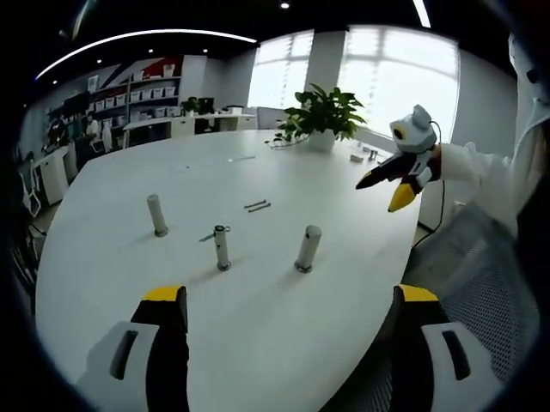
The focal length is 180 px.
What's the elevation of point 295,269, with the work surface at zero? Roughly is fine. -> 0 cm.
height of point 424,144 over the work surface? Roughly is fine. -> 20 cm.
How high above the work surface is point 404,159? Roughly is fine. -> 16 cm.
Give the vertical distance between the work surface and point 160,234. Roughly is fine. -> 0 cm.
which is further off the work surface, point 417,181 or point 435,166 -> Point 435,166.
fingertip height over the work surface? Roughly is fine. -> 8 cm.
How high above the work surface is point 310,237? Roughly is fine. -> 6 cm.
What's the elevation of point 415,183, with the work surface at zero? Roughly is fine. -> 14 cm.
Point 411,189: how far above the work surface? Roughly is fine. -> 13 cm.
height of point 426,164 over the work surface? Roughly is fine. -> 17 cm.
